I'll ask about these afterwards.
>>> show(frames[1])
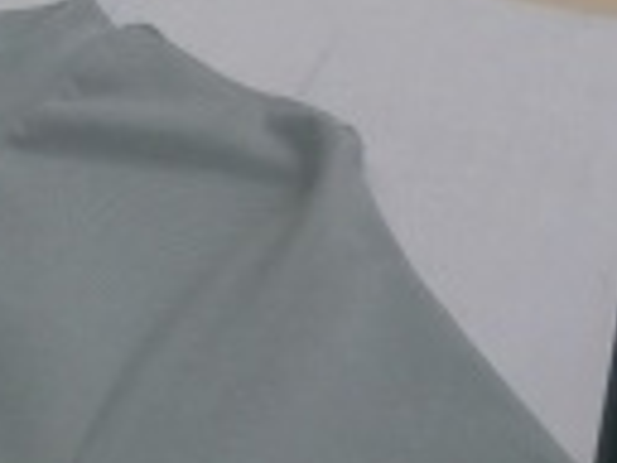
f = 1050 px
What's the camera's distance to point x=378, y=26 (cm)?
33.4 centimetres.
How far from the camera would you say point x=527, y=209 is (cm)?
27.4 centimetres.
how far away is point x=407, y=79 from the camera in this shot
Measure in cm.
31.3 centimetres.
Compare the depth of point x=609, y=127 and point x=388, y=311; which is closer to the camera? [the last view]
Point x=388, y=311.
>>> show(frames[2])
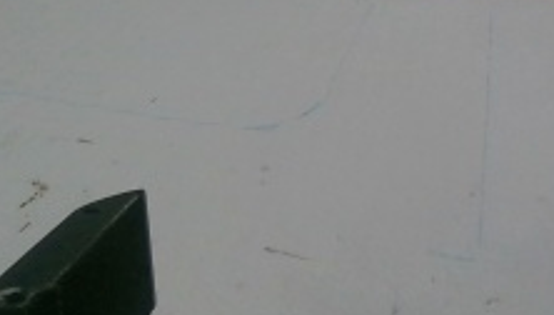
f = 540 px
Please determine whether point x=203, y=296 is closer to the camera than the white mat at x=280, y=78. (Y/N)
Y.
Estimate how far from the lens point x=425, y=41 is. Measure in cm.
29.5 centimetres.
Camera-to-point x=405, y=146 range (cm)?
21.7 centimetres.
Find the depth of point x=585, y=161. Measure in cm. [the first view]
28.9 centimetres.
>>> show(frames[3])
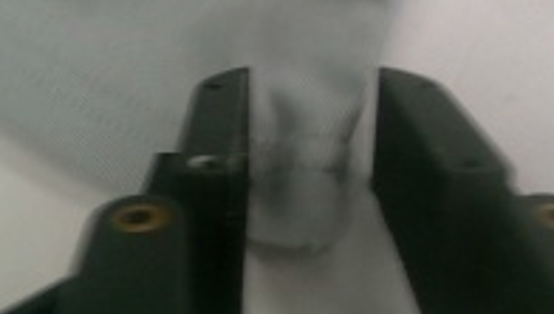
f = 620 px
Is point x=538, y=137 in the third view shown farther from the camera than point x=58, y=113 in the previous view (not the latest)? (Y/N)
N.
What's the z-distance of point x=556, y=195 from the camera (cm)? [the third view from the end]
27.8 centimetres.
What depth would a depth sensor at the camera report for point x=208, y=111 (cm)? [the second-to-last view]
24.5 centimetres.
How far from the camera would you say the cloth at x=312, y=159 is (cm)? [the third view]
9.7 centimetres.
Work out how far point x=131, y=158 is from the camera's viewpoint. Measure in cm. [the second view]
21.8 centimetres.
